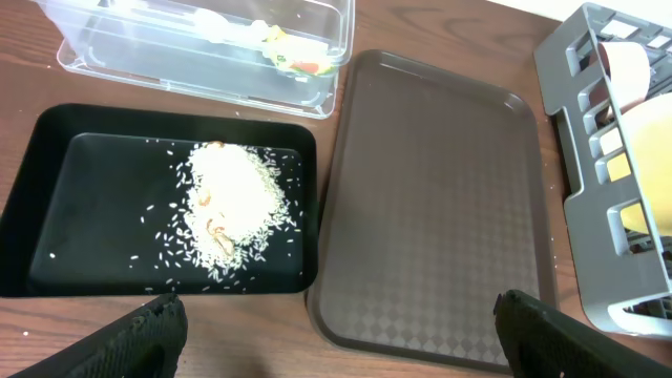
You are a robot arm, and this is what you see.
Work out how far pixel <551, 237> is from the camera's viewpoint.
18.0in
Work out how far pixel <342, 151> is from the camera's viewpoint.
17.0in
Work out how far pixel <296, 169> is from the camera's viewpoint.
16.0in
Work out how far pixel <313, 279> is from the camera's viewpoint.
13.2in
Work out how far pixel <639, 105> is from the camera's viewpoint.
18.0in
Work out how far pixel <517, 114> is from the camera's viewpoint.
21.1in
